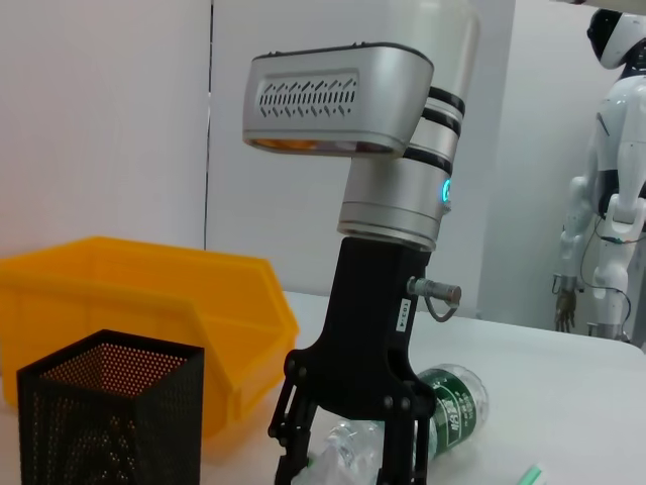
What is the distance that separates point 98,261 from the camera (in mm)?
589

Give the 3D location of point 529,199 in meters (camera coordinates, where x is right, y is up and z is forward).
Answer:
(0.828, 0.178, 2.403)

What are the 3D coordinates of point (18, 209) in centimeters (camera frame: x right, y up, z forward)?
(-26.9, 3.2, 56.0)

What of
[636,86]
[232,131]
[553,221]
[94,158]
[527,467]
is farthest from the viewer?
[553,221]

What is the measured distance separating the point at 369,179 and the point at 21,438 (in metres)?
0.225

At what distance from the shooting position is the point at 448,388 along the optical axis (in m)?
0.458

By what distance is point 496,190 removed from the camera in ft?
7.984

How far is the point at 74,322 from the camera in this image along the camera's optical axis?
1.513 ft

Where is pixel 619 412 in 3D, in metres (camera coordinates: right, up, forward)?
(0.276, -0.153, 0.567)

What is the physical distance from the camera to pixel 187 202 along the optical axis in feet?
2.805

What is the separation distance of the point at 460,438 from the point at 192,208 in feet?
1.762

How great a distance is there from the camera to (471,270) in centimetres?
82.6

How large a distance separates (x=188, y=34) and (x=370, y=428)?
59.2 cm

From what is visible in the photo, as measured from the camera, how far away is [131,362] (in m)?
0.380

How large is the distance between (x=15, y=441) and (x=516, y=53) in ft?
7.418

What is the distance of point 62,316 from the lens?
0.463 meters

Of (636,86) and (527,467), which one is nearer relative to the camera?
(527,467)

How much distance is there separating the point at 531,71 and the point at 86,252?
83.16 inches

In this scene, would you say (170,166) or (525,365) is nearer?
(525,365)

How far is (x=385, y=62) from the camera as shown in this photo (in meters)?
0.266

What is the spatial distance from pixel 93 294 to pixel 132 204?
0.299m

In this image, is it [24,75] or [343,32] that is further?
[343,32]

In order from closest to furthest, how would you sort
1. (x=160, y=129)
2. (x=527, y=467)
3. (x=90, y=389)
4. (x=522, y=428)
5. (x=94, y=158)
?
(x=90, y=389)
(x=527, y=467)
(x=522, y=428)
(x=94, y=158)
(x=160, y=129)
